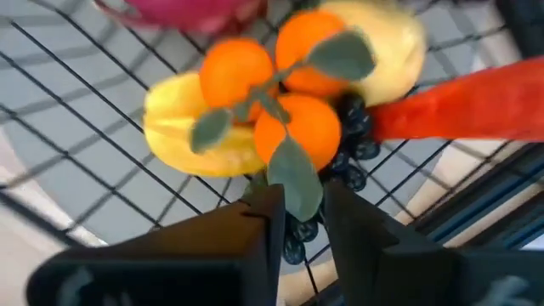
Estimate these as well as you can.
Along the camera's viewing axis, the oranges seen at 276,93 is 151 millimetres out.
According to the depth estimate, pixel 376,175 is 243 millimetres from the camera.
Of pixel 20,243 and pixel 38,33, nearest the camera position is pixel 38,33.
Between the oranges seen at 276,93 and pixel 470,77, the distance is 100 millimetres.
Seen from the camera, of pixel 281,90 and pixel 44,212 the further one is pixel 44,212.
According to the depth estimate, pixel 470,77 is 139 millimetres from the camera.
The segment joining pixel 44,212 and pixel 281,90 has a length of 239 millimetres.
